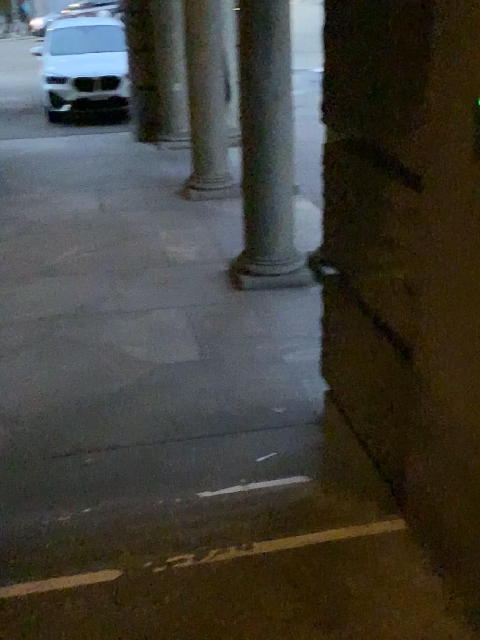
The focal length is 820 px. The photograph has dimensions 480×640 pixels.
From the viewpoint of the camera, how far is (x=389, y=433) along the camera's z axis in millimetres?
2556

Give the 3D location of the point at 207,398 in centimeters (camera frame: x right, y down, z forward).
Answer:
(-19, 47, 492)

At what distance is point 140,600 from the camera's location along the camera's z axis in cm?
214

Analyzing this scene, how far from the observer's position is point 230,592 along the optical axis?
2.14 meters

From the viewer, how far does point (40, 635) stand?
2030 millimetres

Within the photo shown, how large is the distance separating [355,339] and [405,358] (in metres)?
0.45

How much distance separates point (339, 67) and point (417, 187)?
2.34 feet

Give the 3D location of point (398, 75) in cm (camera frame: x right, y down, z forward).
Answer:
(42, -65, 220)

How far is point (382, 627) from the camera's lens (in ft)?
6.50

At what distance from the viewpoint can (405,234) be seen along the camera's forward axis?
7.35 feet

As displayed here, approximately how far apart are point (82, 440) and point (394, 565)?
2.58 meters

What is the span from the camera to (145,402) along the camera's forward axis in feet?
16.1

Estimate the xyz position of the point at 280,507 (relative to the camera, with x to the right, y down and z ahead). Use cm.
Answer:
(15, 69, 301)

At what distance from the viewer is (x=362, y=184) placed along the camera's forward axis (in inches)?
102

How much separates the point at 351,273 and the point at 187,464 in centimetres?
178

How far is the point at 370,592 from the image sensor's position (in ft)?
6.92
